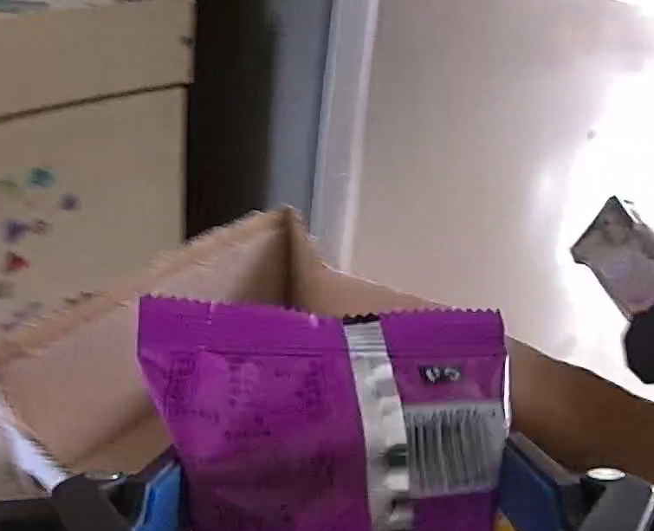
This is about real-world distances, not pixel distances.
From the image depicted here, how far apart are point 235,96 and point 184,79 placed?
9.6 centimetres

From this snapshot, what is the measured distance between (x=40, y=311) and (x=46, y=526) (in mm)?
343

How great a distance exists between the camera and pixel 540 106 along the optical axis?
20.92 inches

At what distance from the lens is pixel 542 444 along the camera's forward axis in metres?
0.310

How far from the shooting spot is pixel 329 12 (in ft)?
1.348

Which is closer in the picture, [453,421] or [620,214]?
[453,421]

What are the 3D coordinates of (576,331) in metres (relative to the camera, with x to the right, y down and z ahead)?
(0.364, 0.095, 0.893)

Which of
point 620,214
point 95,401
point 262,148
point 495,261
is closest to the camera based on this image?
point 620,214

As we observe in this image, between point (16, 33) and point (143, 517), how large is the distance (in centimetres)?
30.8

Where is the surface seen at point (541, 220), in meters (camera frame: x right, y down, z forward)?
(0.218, -0.047, 0.630)

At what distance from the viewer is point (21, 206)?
1.169 ft

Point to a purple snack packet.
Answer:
(328, 462)

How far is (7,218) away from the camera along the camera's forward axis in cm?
35.3

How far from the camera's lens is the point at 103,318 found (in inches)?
10.86

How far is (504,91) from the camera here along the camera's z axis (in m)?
0.480

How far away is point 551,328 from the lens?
0.803 metres

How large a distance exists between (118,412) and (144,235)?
0.549ft

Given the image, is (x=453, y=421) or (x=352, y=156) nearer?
(x=453, y=421)
